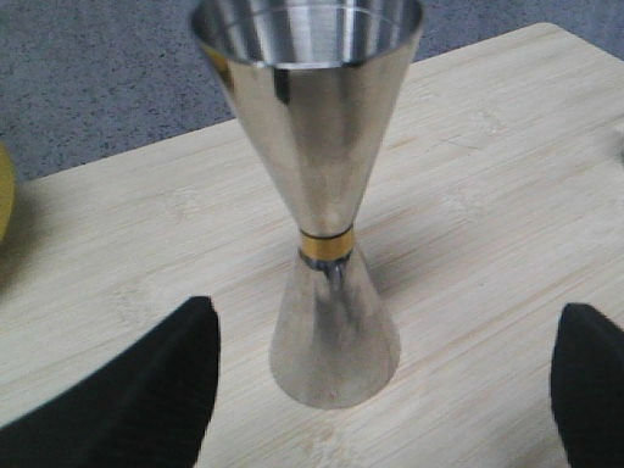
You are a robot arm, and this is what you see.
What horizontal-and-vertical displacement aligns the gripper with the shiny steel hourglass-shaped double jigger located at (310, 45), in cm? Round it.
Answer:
left by 2 cm, up by 5 cm
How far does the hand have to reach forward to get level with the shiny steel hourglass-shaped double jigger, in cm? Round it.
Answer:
~4 cm
